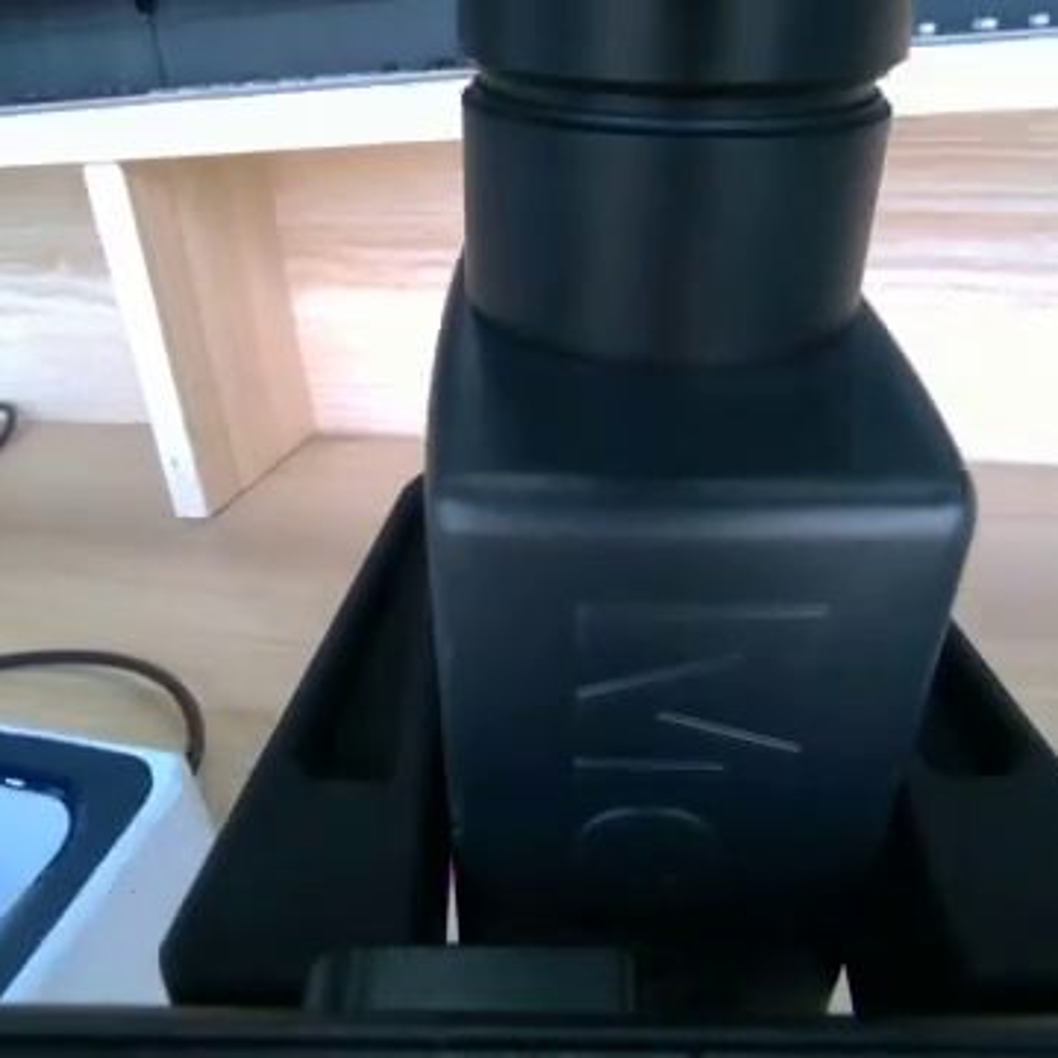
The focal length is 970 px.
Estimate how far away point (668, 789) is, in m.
0.073
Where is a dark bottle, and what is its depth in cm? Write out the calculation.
Position in the image: (706, 509)
Edges: (430, 467), (962, 467)
Size in the image = 962 − 430 = 532 px
Physical size ≈ 3.4 cm
Depth = focal length × physical size ÷ size in the image = 970 × 3.4 ÷ 532 = 6.2 cm
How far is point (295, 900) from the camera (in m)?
0.069
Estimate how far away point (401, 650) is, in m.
0.094
